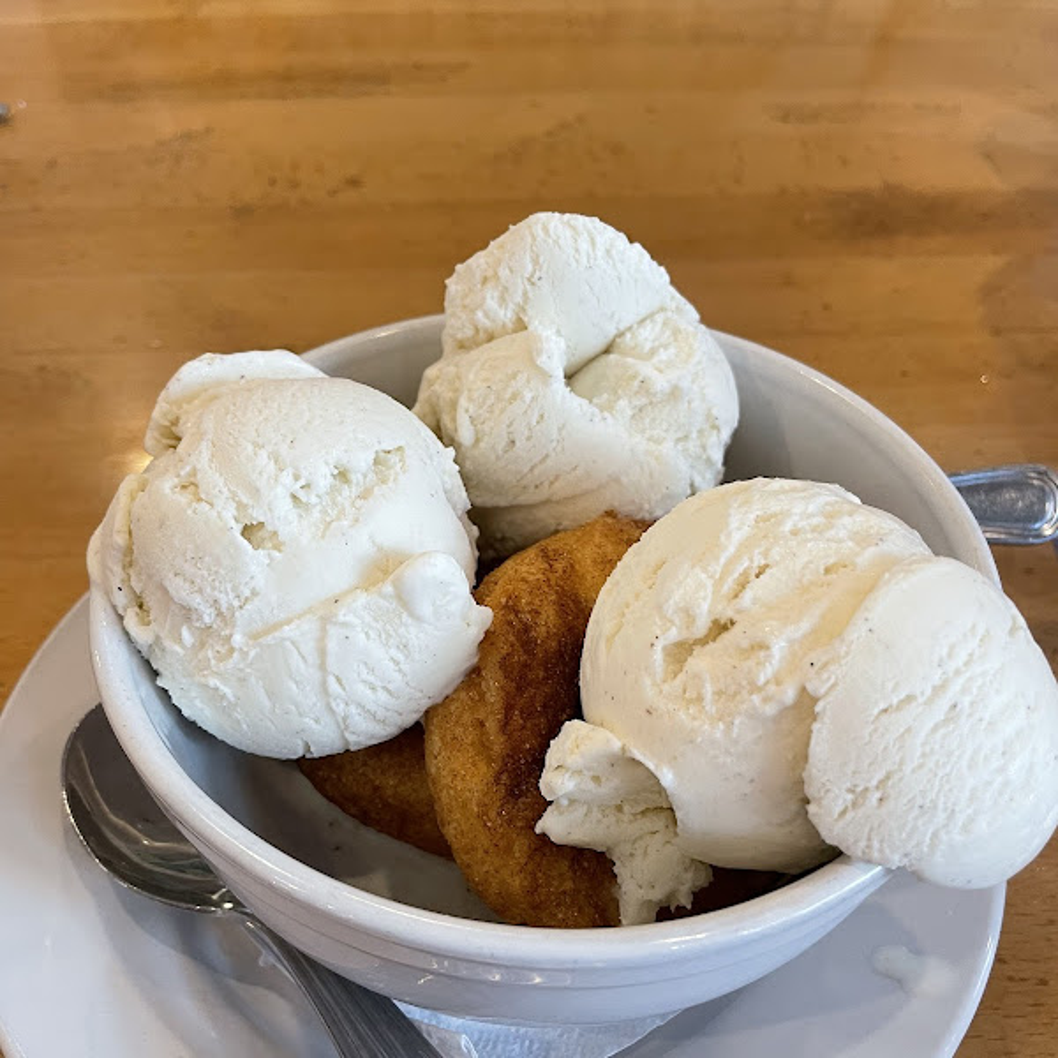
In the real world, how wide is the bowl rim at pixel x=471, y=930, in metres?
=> 0.128
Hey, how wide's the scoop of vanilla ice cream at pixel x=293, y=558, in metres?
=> 0.063
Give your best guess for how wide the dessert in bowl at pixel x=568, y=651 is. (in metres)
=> 0.168
